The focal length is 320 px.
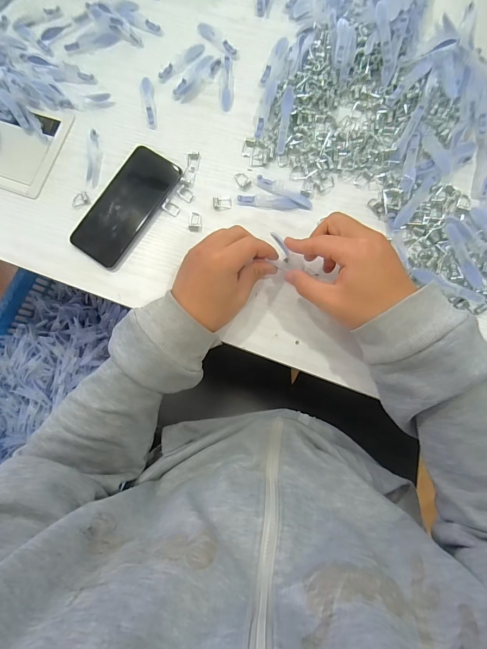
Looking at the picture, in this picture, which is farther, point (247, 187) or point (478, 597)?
point (247, 187)

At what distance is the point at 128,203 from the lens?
0.425m

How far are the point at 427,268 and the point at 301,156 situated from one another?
0.681ft

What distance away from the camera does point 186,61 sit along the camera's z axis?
17.97 inches

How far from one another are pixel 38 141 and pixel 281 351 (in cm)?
44.4

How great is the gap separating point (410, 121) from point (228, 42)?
0.883ft

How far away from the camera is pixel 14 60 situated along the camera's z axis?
474mm

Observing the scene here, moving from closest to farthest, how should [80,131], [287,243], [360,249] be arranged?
1. [360,249]
2. [287,243]
3. [80,131]

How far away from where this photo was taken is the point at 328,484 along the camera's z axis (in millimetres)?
382

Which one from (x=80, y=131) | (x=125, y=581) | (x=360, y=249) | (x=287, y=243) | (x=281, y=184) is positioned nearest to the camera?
(x=125, y=581)

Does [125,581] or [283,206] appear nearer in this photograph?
[125,581]

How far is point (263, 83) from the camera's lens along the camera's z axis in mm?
442

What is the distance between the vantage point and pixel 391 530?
1.127 feet

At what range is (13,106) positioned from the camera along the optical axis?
45.9cm

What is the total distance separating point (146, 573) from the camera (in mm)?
240

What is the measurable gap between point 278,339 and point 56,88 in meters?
0.473

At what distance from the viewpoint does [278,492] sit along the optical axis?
0.362 meters

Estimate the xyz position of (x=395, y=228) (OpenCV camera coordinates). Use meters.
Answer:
(0.181, -0.114, 0.390)

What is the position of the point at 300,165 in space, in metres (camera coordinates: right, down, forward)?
(0.072, -0.203, 0.419)

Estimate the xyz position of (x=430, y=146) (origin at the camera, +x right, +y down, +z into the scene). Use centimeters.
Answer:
(22.8, -21.6, 40.4)

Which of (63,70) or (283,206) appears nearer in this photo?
(283,206)

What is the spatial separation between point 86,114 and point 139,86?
3.34 inches

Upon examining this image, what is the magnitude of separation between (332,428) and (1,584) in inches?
14.92
